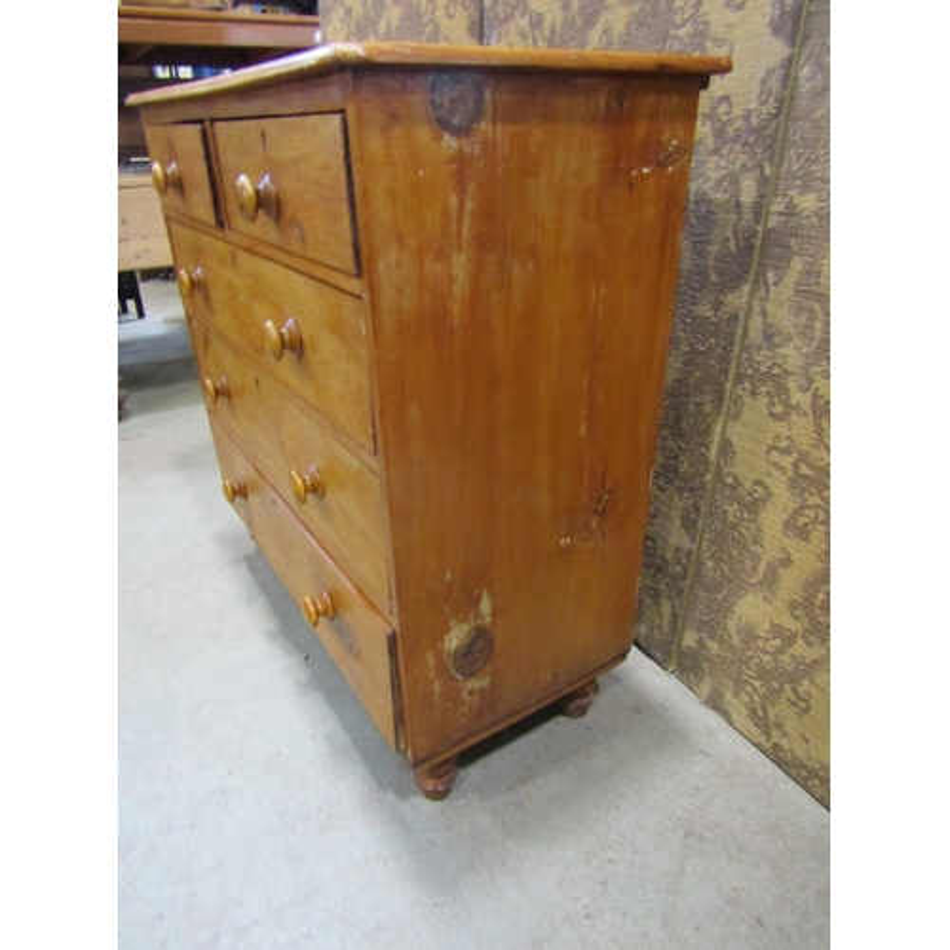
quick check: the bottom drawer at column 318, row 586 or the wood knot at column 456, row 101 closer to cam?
The wood knot.

